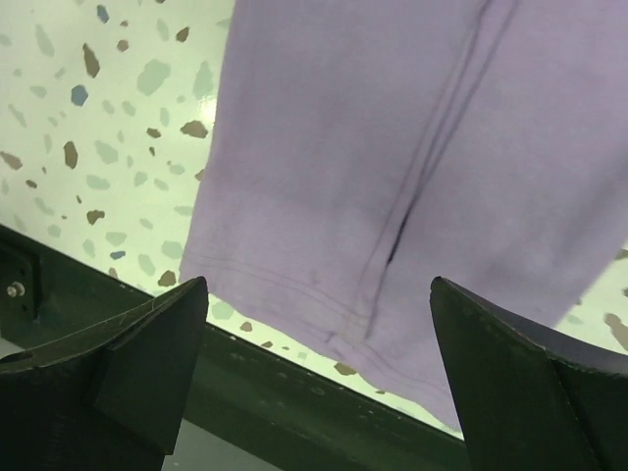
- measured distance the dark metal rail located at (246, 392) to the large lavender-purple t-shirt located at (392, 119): 9.3 inches
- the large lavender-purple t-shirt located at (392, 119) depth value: 8.2 inches
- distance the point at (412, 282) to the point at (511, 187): 3.1 inches
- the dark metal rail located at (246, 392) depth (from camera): 12.3 inches
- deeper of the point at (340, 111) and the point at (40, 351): the point at (340, 111)
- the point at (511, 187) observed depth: 8.0 inches
